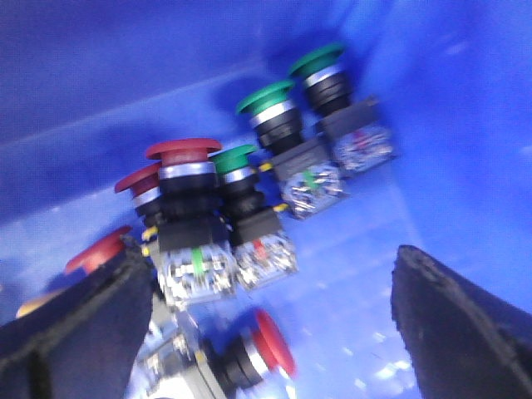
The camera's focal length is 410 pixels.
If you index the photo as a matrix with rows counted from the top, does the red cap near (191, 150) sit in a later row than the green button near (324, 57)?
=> yes
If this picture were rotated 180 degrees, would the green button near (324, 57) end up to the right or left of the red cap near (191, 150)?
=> left
